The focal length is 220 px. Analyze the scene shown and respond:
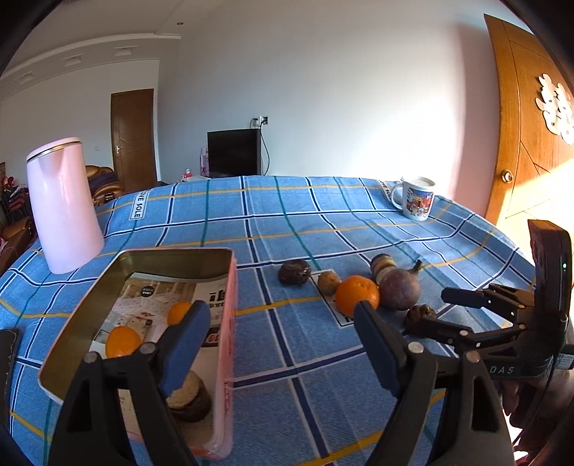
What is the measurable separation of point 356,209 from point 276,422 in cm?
46.1

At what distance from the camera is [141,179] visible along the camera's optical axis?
139.47 inches

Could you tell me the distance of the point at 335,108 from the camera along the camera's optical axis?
1188mm

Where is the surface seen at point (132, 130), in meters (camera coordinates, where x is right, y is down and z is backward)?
(-2.771, -2.154, -2.986)

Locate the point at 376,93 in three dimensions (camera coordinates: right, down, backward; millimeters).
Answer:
(563, -895, -971)

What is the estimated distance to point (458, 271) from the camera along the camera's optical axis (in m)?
0.278

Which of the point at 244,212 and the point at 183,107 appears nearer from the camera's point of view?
the point at 244,212

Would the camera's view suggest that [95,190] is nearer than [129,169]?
Yes

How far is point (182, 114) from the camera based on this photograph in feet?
8.227

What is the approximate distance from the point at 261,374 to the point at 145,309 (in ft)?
0.474

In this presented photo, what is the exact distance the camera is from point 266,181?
19.03 inches

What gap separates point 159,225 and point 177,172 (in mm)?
3333

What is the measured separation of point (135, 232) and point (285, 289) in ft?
1.041

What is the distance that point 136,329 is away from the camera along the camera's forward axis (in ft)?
0.573

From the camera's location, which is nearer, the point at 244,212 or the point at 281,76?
the point at 244,212

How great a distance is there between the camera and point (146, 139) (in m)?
3.296

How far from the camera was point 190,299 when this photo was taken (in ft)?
0.726

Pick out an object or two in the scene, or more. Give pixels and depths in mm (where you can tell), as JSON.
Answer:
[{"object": "pink kettle", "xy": [63, 204]}, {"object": "dark wrinkled fruit", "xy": [418, 316]}, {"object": "purple round fruit", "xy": [400, 288], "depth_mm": 191}, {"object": "pink tin box", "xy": [229, 308], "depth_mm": 162}, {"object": "printed mug", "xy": [414, 196], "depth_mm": 444}, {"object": "dark phone-like slab", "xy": [6, 351]}]
